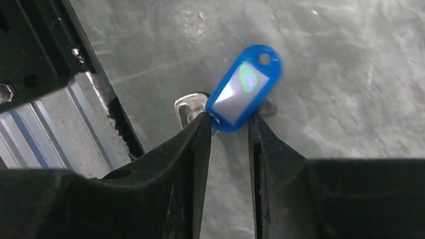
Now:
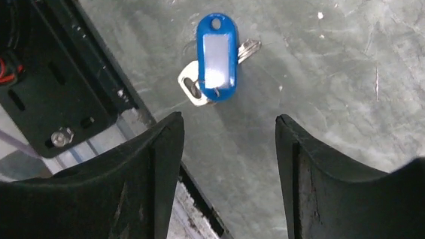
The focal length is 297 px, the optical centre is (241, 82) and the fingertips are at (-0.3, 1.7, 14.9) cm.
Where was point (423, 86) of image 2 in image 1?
[421, 84]
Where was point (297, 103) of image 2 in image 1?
[275, 87]
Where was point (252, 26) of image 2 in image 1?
out of view
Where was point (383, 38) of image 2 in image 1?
[383, 23]
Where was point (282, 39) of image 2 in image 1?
[268, 10]
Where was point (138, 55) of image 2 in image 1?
[101, 9]
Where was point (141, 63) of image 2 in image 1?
[102, 19]
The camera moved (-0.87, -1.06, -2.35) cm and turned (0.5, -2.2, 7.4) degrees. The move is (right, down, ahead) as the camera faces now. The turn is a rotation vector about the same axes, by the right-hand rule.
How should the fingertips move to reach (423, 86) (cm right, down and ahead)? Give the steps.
Same point in image 1: (421, 84)
Lens distortion: small
Without the rotation = (421, 84) rotated by (-0.5, 2.2, -7.4) degrees = (436, 62)
Disparity in y = 62 − 86 = -24 px
Pixels from centre = 62 − 82 = -20 px
Depth = (focal length × move down − pixels from centre × move ahead) ÷ disparity = (297 × (-1.06) − (-20) × (-2.35)) ÷ (-24) = (-314.82 − 47) ÷ (-24) = -361.82 ÷ (-24) = 15.1 cm
Right of the camera = (x − centre x) × depth ÷ focal length = (423 − 241) × 15.1 ÷ 297 = 9.3 cm
Down from the camera = (y − centre y) × depth ÷ focal length = (86 − 82) × 15.1 ÷ 297 = 0.2 cm
Offset = (right, down, depth) − fingertips = (9.3, 0.2, 15.1) − (-0.3, 1.7, 14.9) = (9.6, -1.5, 0.2) cm
Would the fingertips close on that exact spot? no
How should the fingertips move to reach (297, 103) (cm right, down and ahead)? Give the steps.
Same point in image 1: (275, 87)
Lens distortion: small
Without the rotation = (275, 87) rotated by (-0.5, 2.2, -7.4) degrees = (287, 84)
Disparity in y = 84 − 103 = -19 px
Pixels from centre = 84 − 82 = 2 px
Depth = (focal length × move down − pixels from centre × move ahead) ÷ disparity = (297 × (-1.06) − 2 × (-2.35)) ÷ (-19) = (-314.82 − (-4.7)) ÷ (-19) = -310.12 ÷ (-19) = 16.3 cm
Right of the camera = (x − centre x) × depth ÷ focal length = (297 − 241) × 16.3 ÷ 297 = 3.1 cm
Down from the camera = (y − centre y) × depth ÷ focal length = (103 − 82) × 16.3 ÷ 297 = 1.2 cm
Offset = (right, down, depth) − fingertips = (3.1, 1.2, 16.3) − (-0.3, 1.7, 14.9) = (3.4, -0.5, 1.4) cm
Would the fingertips close on that exact spot? maybe
